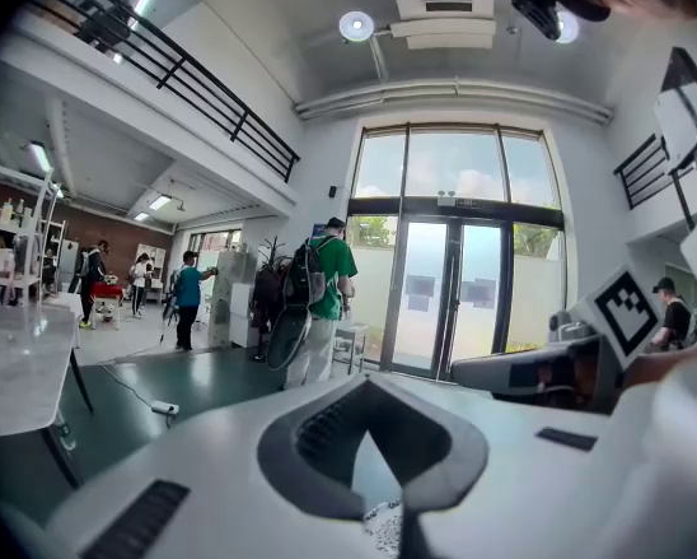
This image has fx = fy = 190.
[INFO] camera-to-spot at pixel x=209, y=241 distance: 5.07 meters.
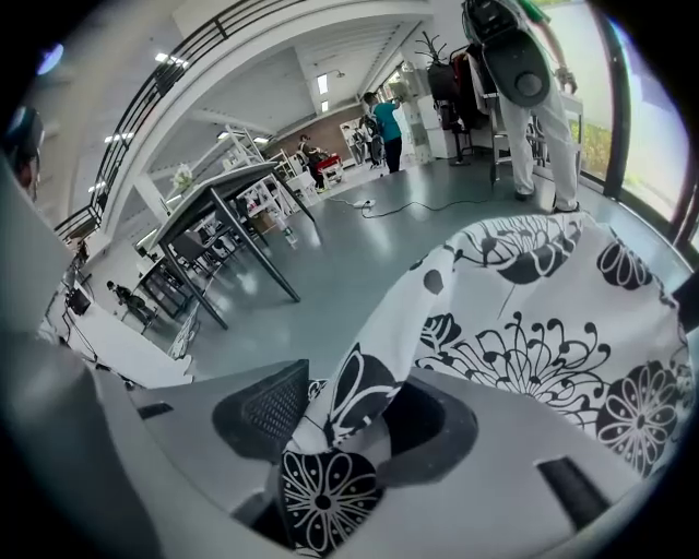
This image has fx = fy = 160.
[INFO] camera-to-spot at pixel x=322, y=180 distance: 4.24 meters.
